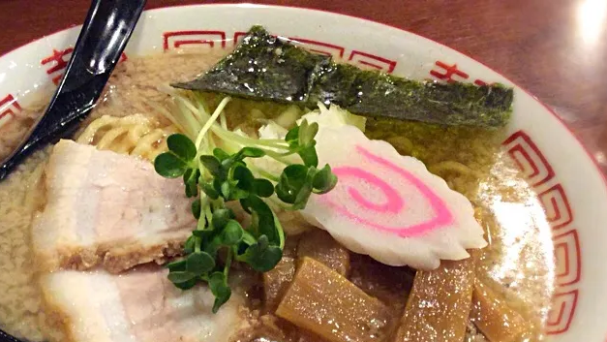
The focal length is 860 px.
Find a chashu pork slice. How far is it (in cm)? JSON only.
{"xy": [138, 320], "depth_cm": 22.4}
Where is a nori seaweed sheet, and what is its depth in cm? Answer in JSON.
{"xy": [347, 86], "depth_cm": 27.4}
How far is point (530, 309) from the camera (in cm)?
23.4
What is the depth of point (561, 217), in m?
0.247
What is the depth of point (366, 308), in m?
0.223
